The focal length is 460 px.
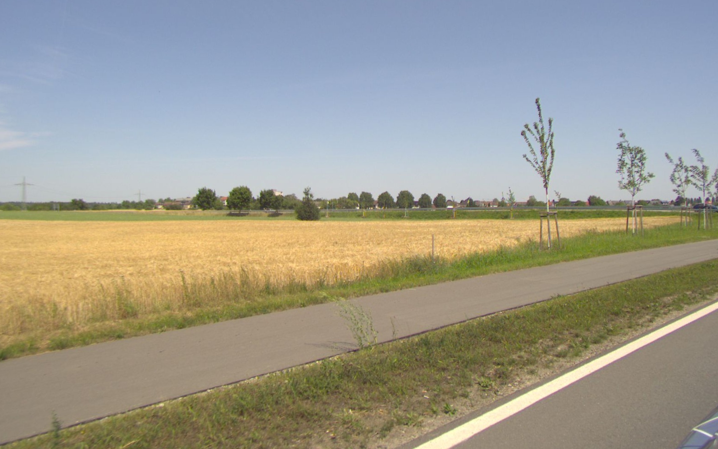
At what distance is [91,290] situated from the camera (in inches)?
353

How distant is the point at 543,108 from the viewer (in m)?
20.3

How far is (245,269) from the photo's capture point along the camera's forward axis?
1052 cm

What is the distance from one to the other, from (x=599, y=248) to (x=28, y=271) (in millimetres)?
20119

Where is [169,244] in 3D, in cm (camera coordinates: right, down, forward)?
(-994, 102, 2365)

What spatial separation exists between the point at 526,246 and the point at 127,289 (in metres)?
16.9

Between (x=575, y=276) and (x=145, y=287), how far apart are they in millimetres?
10829

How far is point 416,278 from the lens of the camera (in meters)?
12.7

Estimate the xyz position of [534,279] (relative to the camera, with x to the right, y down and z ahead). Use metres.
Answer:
(4.62, 1.38, 12.28)

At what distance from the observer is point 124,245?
22.7 meters

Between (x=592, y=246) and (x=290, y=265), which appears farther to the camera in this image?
(x=592, y=246)

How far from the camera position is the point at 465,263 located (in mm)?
14916

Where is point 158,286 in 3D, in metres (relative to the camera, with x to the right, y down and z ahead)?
(-4.24, 1.26, 9.50)

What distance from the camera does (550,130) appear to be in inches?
844

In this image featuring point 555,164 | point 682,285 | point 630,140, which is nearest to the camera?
point 682,285

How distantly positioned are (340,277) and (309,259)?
1771 mm

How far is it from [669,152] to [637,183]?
19.5 m

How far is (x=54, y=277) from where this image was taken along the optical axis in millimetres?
10070

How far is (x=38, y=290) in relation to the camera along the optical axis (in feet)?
26.7

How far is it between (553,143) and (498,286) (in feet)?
34.4

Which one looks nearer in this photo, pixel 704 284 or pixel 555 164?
pixel 704 284

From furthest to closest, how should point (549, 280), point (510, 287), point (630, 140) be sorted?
point (630, 140) > point (549, 280) > point (510, 287)

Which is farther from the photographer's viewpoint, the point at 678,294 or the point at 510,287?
the point at 510,287
